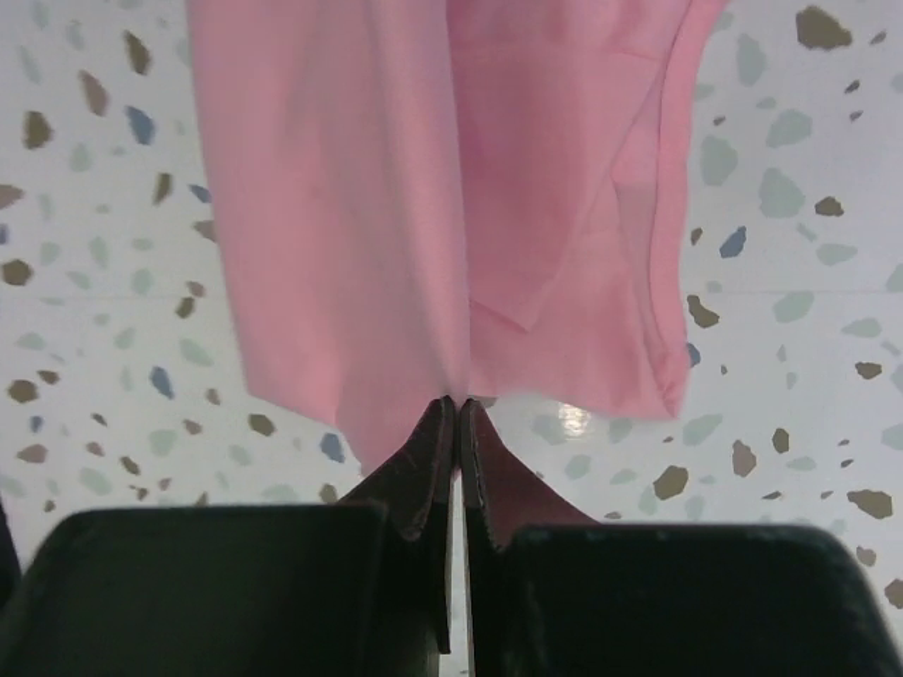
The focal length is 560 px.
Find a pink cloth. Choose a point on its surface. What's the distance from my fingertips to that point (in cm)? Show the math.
Where the fingertips would meet: at (457, 414), depth: about 14.9 cm
Pink cloth: at (446, 177), depth: about 15.5 cm
Forward = object depth - fingertip depth = 15.5 - 14.9 = 0.6 cm
Right of the fingertips: about -0.3 cm
Down from the fingertips: about -6.5 cm
Straight-line distance = sqrt(forward^2 + right^2 + down^2) = sqrt(0.6^2 + (-0.3)^2 + (-6.5)^2) = 6.5 cm
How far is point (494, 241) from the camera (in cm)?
26.2
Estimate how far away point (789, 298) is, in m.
0.261
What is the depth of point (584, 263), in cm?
26.1
